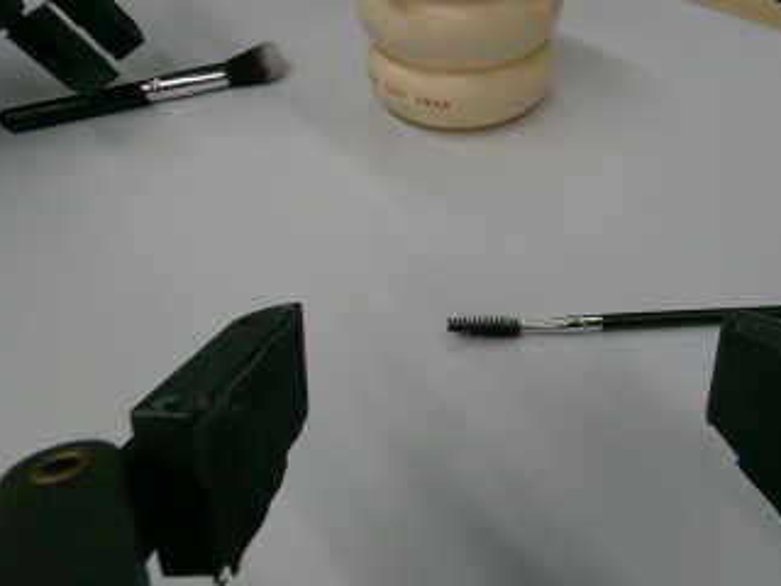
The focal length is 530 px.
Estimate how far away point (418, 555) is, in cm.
15.2
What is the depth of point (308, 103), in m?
0.303
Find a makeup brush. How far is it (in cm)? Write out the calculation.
Pixel: (252, 67)
Edge pixels: (6, 128), (280, 59)
Apparent size = sqrt((280 - 6)^2 + (128 - 59)^2) = 283 px
Actual size: about 15.5 cm
Distance = focal length * actual size / apparent size = 530 * 15.5 / 283 = 29.0 cm
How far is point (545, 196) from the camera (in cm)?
24.4
